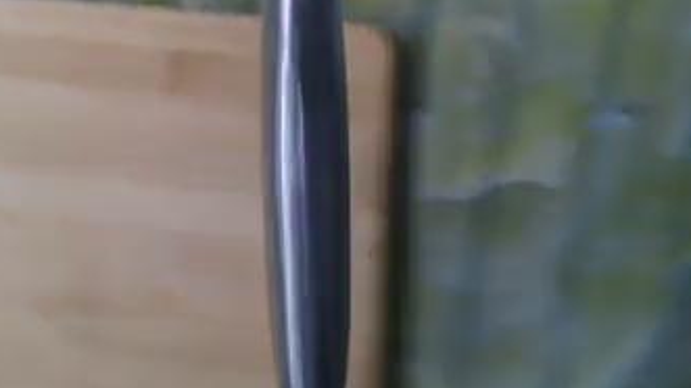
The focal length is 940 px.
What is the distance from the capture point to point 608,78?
38.7cm

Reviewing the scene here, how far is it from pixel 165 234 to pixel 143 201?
0.059ft

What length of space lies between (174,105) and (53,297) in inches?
4.08

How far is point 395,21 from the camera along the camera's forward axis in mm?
401

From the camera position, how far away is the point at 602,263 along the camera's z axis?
1.281 ft

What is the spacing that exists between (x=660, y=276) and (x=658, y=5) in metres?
0.110

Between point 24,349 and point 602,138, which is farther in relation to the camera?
point 24,349

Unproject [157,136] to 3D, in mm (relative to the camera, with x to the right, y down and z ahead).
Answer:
(-82, -25, 410)

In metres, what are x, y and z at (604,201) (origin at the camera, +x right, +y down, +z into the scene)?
(0.106, 0.003, 0.389)

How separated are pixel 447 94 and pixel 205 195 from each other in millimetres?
112

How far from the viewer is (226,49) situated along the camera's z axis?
1.320 feet

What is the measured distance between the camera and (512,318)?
39.8cm

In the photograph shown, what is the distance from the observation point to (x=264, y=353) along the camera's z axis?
40.5 cm

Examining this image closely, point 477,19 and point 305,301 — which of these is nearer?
point 305,301

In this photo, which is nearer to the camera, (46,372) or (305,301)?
(305,301)

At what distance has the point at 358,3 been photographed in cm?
40.6

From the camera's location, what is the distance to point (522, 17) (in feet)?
1.289

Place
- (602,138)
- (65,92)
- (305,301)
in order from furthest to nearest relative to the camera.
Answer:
(65,92)
(602,138)
(305,301)

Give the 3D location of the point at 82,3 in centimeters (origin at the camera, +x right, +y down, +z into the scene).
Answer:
(-11.8, -8.5, 41.8)

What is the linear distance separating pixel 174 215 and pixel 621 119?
19.3 cm

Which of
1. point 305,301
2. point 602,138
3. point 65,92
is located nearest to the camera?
point 305,301

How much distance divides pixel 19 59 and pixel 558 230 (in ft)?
0.815

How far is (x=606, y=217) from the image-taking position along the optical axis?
389 mm
